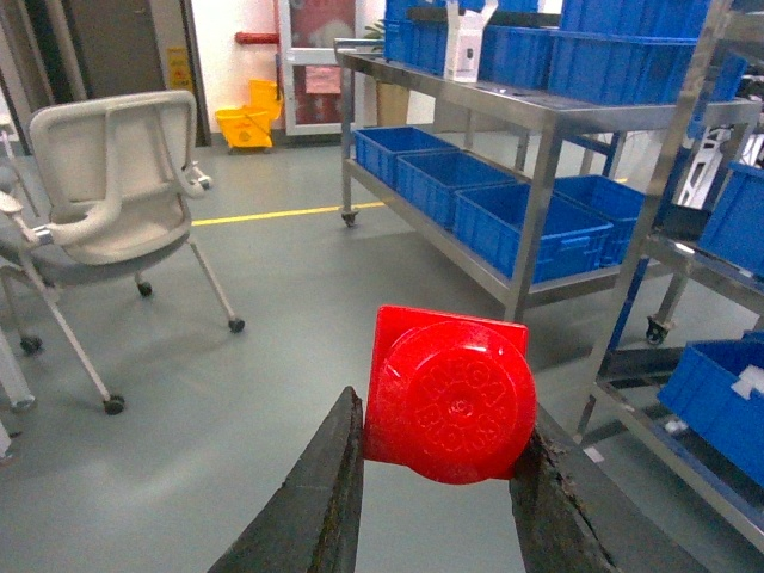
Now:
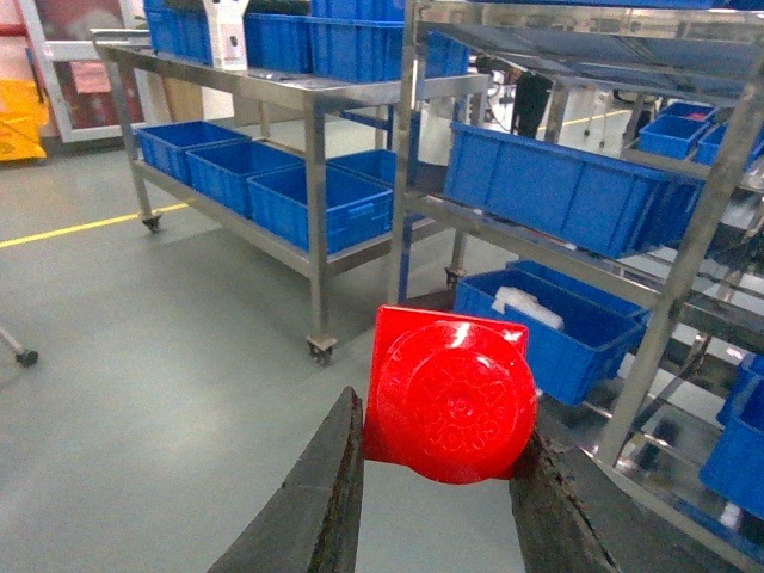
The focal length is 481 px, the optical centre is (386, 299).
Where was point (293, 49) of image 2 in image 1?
[529, 64]
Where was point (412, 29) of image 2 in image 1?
[708, 47]
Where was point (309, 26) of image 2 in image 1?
[554, 41]
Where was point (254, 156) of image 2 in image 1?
[461, 168]
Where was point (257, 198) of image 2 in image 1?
[462, 212]
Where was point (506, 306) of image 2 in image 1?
[753, 391]
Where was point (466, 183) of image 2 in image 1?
[733, 236]
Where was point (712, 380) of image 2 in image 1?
out of view
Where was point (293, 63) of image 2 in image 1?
[525, 78]
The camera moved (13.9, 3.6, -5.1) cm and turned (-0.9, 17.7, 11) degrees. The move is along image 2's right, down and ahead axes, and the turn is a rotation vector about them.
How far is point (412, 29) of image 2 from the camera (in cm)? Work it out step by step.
In image 1: (708, 47)
Lens distortion: small
Without the rotation = (708, 47) rotated by (0.9, -17.7, -11) degrees = (482, 32)
Shift in x = 482 − 412 = 70 px
Pixels from centre = 482 − 386 = 96 px
Depth = (focal length × move right − pixels from centre × move ahead) / shift = (481 × 13.9 − 96 × (-5.1)) / 70 = (6685.9 − (-489.6)) / 70 = 7175.5 / 70 = 102.5 cm
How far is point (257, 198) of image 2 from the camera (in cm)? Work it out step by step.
In image 1: (462, 212)
Lens distortion: small
Without the rotation = (462, 212) rotated by (0.9, -17.7, -11) degrees = (294, 205)
Shift in x = 294 − 257 = 37 px
Pixels from centre = 294 − 386 = -92 px
Depth = (focal length × move right − pixels from centre × move ahead) / shift = (481 × 13.9 − (-92) × (-5.1)) / 37 = (6685.9 − 469.2) / 37 = 6216.7 / 37 = 168.0 cm
